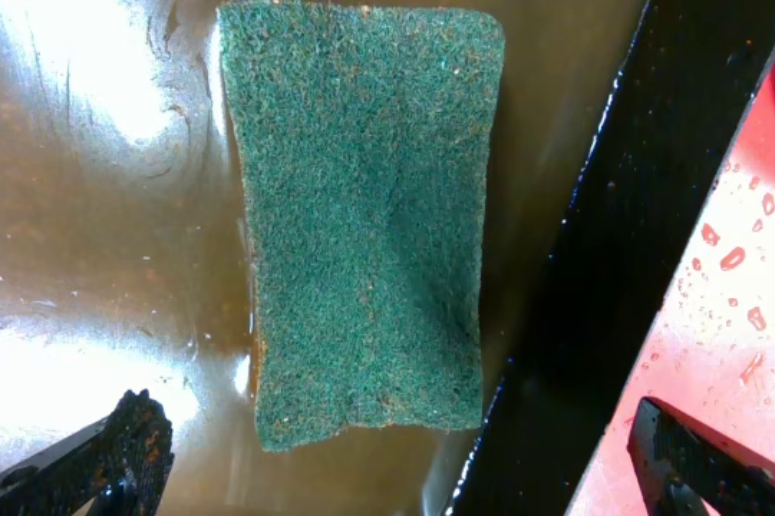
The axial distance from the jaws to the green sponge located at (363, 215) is 0.04 m.
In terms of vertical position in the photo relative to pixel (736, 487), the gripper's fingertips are further up.
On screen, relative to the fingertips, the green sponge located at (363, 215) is higher.
